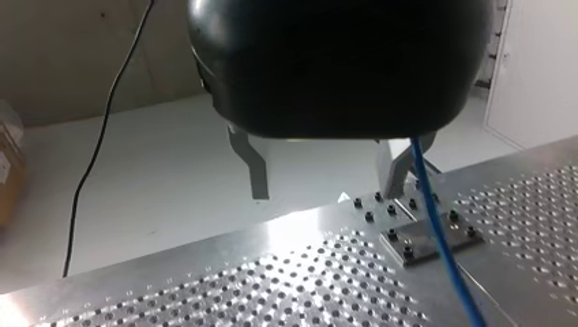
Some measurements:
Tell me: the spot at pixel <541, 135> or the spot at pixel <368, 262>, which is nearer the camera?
the spot at pixel <368, 262>
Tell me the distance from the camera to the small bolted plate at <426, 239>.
roughly 1.5 feet
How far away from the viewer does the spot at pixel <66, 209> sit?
roughly 5.5 feet
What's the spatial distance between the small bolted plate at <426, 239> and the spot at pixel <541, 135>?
roughly 5.1 feet
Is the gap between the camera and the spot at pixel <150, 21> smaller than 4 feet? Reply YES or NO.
NO
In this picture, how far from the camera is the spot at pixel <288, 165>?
roughly 6.1 feet
